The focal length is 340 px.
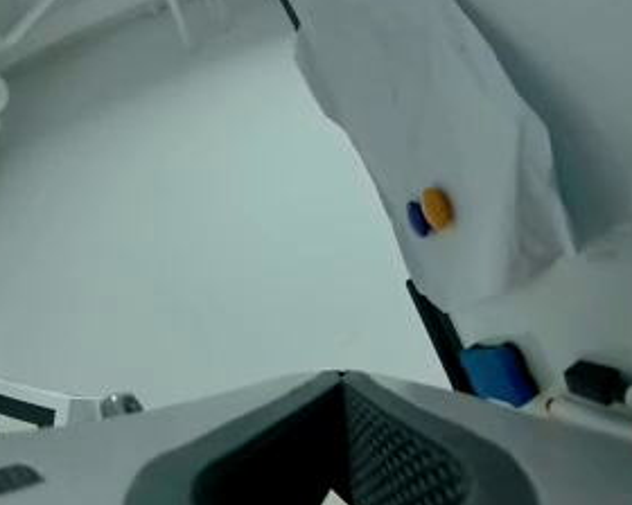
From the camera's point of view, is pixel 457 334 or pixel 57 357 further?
pixel 57 357

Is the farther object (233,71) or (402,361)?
(233,71)

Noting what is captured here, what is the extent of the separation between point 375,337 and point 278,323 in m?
0.398

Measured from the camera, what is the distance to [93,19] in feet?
5.405

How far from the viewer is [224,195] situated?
61.10 inches

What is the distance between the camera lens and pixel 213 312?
1415 mm

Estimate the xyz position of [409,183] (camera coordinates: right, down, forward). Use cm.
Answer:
(7.1, -5.1, 24.7)

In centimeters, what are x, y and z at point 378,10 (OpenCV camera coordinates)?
(3.6, -14.3, 17.1)

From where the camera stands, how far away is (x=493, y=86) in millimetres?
114

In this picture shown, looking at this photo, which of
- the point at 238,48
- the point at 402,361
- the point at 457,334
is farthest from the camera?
the point at 238,48

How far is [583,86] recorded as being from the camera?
0.275 feet

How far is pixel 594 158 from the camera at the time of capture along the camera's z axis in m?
0.092

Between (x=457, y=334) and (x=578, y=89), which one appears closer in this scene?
(x=578, y=89)

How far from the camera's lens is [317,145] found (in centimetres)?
161.6

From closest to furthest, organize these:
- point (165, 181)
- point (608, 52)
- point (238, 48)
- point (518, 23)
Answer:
point (608, 52) → point (518, 23) → point (165, 181) → point (238, 48)

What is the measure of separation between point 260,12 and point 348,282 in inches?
70.84

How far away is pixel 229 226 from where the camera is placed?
4.956 feet

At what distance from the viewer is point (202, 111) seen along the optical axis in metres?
1.676

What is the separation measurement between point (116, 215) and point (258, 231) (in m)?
0.712

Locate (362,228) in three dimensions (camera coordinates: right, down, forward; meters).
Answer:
(0.205, -0.103, 1.505)

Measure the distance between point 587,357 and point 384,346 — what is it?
4.238 feet

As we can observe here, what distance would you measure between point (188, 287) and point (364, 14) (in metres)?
1.416

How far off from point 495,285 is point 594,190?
8.5 centimetres
